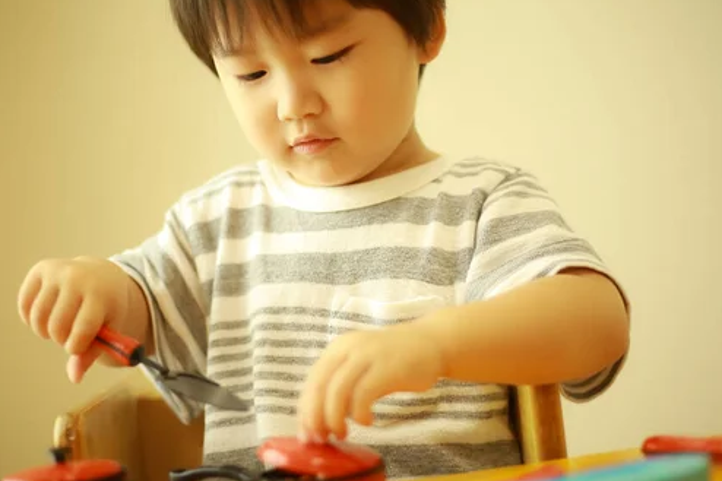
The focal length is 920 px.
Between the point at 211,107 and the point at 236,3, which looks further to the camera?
the point at 211,107

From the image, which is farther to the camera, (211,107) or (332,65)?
(211,107)

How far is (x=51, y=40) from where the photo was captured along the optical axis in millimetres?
1255

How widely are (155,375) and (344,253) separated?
0.21 meters

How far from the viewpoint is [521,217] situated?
74 cm

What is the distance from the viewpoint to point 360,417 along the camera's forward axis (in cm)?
49

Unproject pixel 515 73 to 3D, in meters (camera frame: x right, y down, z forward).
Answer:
(0.22, -0.23, 1.30)

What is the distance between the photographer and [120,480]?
0.47 meters

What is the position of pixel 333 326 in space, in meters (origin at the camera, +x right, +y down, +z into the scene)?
(-0.02, 0.07, 0.79)

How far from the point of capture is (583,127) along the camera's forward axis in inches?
50.8

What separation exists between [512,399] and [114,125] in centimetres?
75

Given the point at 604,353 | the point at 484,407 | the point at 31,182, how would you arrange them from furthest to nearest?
the point at 31,182 → the point at 484,407 → the point at 604,353

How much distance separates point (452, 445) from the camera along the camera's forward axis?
75 cm

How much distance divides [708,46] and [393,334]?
93cm

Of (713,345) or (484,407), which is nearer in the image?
(484,407)

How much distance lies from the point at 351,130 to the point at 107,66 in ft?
2.11

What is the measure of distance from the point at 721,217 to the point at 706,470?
956 millimetres

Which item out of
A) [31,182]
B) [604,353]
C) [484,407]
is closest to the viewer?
[604,353]

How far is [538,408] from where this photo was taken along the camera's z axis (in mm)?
674

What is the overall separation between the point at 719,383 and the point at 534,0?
23.3 inches

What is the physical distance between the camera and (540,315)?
1.91ft

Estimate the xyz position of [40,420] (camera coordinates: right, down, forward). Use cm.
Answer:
(-44, 24, 124)

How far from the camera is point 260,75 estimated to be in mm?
728
